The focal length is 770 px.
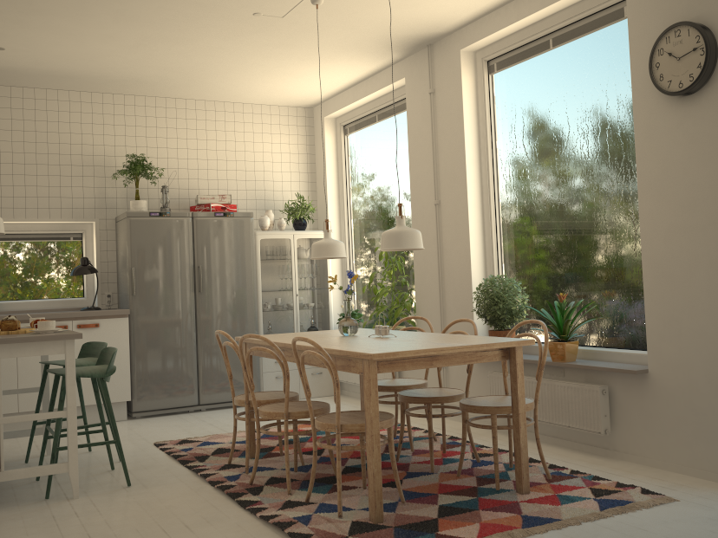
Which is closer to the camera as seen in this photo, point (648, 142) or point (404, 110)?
point (648, 142)

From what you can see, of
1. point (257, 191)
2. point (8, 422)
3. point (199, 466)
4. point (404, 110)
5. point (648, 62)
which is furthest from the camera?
point (257, 191)

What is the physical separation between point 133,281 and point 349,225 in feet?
7.34

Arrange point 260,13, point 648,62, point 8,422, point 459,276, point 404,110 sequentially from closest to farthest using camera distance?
1. point 8,422
2. point 648,62
3. point 260,13
4. point 459,276
5. point 404,110

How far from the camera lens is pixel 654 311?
4.18 m

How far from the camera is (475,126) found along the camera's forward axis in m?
5.68

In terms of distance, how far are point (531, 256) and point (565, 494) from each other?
6.45 ft

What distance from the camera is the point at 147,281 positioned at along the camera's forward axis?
21.4 ft

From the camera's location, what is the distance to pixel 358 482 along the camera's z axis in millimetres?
4094

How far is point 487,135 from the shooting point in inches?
222

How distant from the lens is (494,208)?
562cm

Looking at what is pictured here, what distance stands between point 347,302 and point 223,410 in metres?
2.74

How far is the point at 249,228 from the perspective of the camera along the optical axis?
6.98 m

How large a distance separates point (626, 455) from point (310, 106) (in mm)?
4842

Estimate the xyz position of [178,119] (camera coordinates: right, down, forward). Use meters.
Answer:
(-1.72, -1.42, 7.23)

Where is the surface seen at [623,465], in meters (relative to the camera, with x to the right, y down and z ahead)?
(1.45, 1.08, 4.29)

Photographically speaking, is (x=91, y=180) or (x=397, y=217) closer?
(x=397, y=217)

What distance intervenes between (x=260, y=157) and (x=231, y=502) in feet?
14.5

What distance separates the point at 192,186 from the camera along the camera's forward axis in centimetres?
728

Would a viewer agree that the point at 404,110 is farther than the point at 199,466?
Yes

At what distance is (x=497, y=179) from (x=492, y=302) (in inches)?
36.8

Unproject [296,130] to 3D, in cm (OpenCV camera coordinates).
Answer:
(-63, -142, 781)

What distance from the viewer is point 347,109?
24.3 ft
